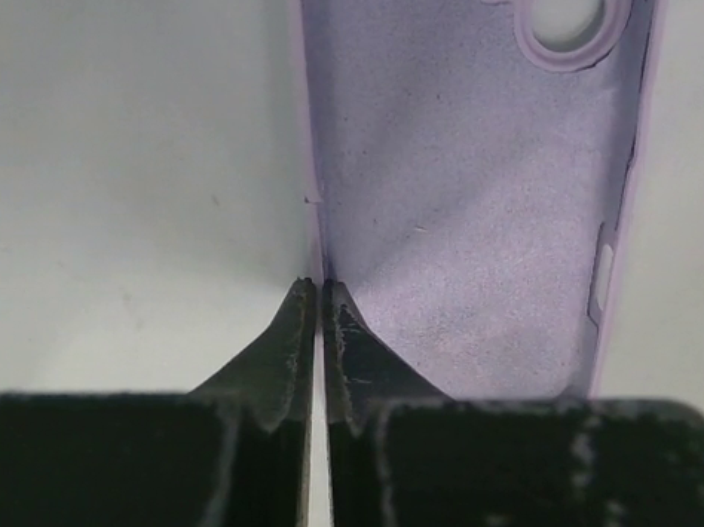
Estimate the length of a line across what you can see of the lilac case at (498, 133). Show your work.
Actual size ≈ 7.9 cm
Endpoints: (308, 133), (640, 133)
Apparent size = 640 - 308 = 332 px
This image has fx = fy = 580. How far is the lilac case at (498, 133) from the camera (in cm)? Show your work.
Distance = focal length × actual size / apparent size = 580 × 7.9 / 332 = 13.8 cm
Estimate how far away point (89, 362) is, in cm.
16.3
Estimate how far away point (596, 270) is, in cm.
15.3
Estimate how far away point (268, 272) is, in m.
0.152
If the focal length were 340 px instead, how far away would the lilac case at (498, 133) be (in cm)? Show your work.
Distance = focal length × actual size / apparent size = 340 × 7.9 / 332 = 8.1 cm
